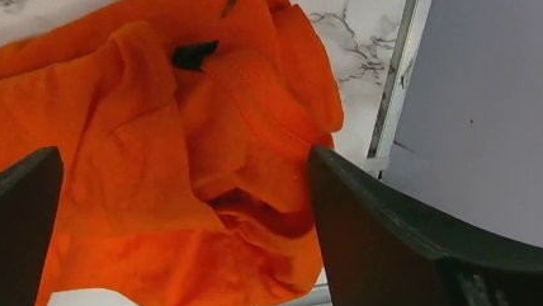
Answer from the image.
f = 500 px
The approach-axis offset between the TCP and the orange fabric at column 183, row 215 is 1.5 cm.
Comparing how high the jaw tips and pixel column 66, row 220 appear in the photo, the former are higher.
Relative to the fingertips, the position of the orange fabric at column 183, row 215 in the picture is lower.
